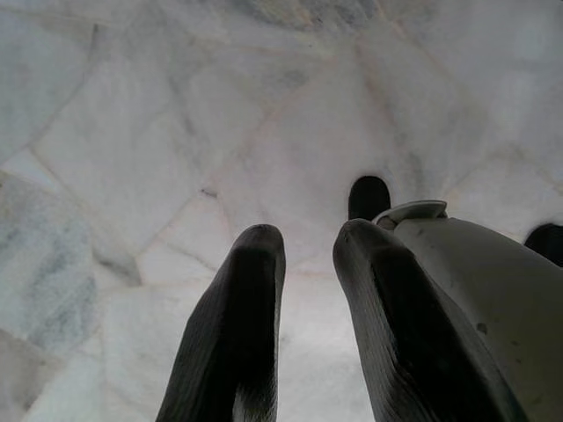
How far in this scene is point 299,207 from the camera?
659 millimetres

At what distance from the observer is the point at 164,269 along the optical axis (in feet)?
2.329

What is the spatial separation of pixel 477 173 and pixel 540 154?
0.348 feet

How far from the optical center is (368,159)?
636 mm

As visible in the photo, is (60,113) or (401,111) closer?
(401,111)

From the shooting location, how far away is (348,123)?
2.083 ft

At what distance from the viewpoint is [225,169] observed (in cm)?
67.2

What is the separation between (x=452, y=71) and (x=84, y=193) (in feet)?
2.395

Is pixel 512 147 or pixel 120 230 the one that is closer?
pixel 512 147

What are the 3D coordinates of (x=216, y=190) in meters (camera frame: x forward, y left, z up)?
(0.679, 0.128, 0.039)

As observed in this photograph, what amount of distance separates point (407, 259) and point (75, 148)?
794 mm

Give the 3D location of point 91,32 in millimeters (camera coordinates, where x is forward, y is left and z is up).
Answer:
(692, 376, 349)

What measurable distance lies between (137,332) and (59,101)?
1.624 ft

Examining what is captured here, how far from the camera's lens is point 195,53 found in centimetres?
66.1

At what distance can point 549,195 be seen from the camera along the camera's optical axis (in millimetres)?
606

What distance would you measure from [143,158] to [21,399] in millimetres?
614

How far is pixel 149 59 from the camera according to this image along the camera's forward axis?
0.676 metres

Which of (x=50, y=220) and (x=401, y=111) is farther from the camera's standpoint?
(x=50, y=220)

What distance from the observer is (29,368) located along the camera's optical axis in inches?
30.78

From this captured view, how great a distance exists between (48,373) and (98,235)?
33.6cm

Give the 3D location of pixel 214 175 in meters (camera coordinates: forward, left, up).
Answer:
(0.677, 0.132, 0.067)
